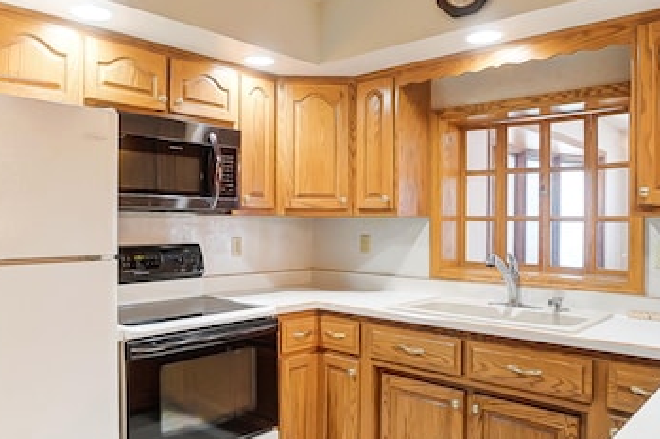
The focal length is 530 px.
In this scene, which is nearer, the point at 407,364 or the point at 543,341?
the point at 543,341

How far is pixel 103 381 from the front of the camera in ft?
5.96

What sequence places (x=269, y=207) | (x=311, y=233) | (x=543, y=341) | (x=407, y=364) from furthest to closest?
(x=311, y=233) > (x=269, y=207) > (x=407, y=364) > (x=543, y=341)

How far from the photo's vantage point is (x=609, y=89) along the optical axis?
8.23 feet

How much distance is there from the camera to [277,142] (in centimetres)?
293

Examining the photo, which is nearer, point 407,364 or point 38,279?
point 38,279

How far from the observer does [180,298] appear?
2735mm

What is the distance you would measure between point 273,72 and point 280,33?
31 cm

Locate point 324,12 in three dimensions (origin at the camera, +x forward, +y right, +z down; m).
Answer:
(2.87, -0.04, -1.11)

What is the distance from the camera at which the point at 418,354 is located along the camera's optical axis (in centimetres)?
240

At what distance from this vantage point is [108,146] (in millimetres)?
1855

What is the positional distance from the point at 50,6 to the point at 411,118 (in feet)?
5.96

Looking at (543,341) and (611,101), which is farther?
(611,101)

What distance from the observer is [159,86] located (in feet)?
7.99

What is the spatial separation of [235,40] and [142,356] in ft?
4.79

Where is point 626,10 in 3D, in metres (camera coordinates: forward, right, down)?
(2.15, 1.15, -0.81)

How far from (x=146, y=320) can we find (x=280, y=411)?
85 centimetres

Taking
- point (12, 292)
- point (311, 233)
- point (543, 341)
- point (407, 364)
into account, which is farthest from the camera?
point (311, 233)

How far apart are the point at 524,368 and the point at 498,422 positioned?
271 mm

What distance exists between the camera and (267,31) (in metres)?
2.60

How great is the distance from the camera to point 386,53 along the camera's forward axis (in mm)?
2687

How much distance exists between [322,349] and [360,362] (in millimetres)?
229

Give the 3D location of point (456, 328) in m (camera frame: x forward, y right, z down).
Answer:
(2.27, 0.53, 0.46)
